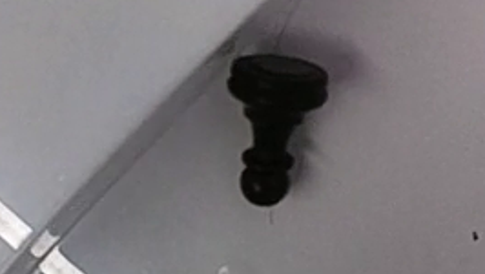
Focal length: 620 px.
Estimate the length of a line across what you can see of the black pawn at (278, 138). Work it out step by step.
True size: about 2.4 cm
Endpoints: (278, 55), (278, 201)
Size in pixels = 201 - 55 = 146 px
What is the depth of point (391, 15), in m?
0.099
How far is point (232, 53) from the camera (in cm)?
10.2
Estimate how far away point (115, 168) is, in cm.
10.8
